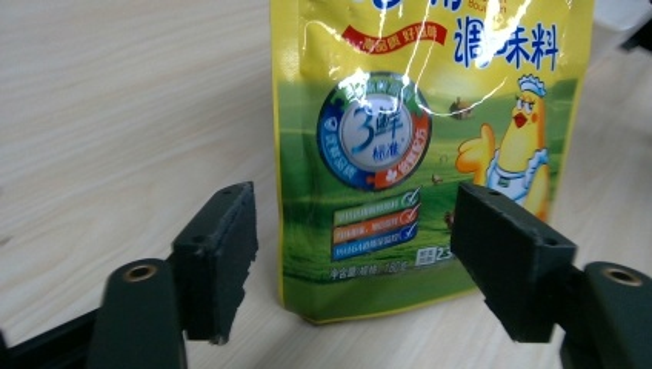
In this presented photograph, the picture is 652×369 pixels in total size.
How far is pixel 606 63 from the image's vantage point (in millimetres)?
388

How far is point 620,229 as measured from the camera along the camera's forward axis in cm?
22.2

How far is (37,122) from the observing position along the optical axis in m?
0.18

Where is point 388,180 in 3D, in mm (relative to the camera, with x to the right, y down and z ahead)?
(24, -2, 129)

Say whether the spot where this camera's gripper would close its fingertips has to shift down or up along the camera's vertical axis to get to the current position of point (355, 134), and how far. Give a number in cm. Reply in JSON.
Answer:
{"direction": "up", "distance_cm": 2.6}

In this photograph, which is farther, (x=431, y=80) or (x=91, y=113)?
(x=91, y=113)

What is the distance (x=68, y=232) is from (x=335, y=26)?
144 mm

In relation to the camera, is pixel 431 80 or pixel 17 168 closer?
pixel 431 80

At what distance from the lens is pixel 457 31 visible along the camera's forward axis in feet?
0.41

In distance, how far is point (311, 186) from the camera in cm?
12.3

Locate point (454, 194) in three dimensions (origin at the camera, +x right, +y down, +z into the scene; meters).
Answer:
(0.053, 0.004, 0.138)

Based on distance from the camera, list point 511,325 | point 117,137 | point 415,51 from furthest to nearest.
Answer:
point 117,137, point 415,51, point 511,325

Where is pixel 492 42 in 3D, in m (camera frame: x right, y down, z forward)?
(0.066, -0.057, 0.132)

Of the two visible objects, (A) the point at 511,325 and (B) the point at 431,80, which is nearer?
(A) the point at 511,325

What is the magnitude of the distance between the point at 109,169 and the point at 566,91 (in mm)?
222

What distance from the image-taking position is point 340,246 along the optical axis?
13.1 centimetres

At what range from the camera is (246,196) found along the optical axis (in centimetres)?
9.4

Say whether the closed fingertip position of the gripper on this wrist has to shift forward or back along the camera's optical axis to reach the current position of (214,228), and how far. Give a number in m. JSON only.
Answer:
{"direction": "back", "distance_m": 0.040}

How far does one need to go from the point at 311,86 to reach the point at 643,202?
27.7cm

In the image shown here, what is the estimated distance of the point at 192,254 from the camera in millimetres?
67

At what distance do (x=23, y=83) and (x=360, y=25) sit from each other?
204mm

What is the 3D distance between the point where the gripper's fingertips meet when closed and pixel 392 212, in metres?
0.03

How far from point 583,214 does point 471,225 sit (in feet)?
0.62

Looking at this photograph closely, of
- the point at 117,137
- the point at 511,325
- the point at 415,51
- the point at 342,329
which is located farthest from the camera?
the point at 117,137

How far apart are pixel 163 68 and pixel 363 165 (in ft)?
0.58

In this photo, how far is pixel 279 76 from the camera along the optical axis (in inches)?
4.52

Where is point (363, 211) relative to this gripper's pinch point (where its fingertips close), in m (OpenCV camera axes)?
(0.005, 0.003, 0.016)
